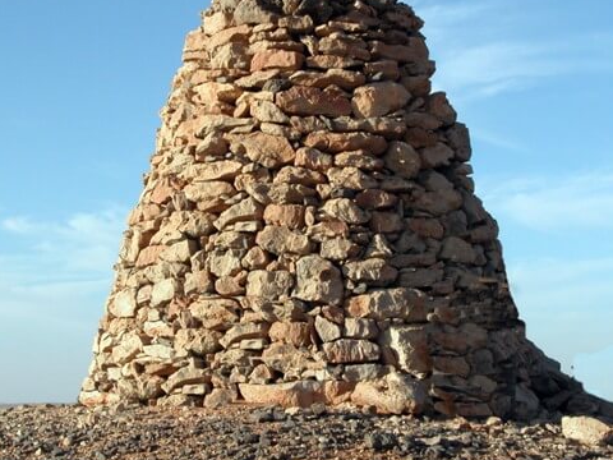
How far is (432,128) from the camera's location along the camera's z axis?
1008cm

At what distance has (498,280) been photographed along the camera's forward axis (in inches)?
403

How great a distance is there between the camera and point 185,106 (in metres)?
10.4

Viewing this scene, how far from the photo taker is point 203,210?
9615mm

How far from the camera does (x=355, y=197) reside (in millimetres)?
9343

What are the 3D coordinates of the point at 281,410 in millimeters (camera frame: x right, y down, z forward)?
(-186, 1348, 8492)

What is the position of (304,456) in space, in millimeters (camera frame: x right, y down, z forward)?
(-13, 1495, 7514)

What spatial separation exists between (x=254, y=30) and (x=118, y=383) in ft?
10.8

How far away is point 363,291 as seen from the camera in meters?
9.08

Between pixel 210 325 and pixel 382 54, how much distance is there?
2.86 m

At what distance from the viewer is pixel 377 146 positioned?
9621 mm

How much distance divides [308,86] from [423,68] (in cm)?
125

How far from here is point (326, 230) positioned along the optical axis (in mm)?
9187

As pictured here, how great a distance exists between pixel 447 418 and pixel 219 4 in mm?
4292

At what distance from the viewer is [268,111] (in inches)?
377

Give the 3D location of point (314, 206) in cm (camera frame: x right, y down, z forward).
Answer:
(7, -19, 931)

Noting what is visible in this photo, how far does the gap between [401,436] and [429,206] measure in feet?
8.17

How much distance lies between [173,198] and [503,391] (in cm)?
331
